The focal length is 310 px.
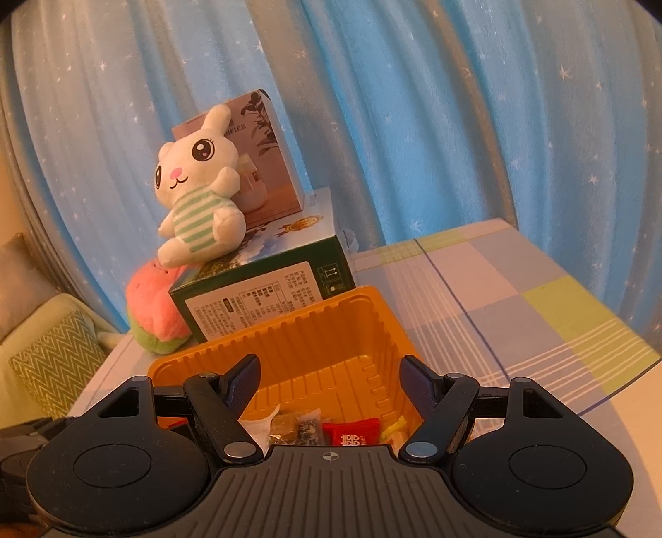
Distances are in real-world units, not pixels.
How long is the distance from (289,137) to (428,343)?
410 mm

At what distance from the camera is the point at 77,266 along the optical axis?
1021 millimetres

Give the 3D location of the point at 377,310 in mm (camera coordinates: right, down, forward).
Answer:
(43, 22, 281)

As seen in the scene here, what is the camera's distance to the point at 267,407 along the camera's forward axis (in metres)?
0.304

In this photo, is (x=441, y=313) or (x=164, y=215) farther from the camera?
(x=164, y=215)

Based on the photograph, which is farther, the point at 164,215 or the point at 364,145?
the point at 164,215

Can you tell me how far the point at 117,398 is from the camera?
6.9 cm

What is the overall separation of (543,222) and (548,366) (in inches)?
18.74

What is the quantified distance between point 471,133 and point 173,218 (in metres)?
0.484

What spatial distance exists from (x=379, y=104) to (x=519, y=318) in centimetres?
46.7

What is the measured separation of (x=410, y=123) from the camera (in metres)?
0.542

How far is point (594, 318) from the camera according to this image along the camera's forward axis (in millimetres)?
244

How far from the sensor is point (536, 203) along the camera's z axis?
531 millimetres

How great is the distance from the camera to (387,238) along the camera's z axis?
62.8cm

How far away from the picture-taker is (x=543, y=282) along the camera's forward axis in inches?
12.72

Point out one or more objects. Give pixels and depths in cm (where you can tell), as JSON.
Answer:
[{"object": "sofa", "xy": [53, 356]}, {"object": "red candy", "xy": [351, 432], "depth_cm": 22.4}, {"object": "brown candy", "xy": [284, 426], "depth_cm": 23.8}]

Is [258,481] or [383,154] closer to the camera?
[258,481]

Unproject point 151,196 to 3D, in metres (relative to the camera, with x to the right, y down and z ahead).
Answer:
(-0.472, -0.236, 0.694)
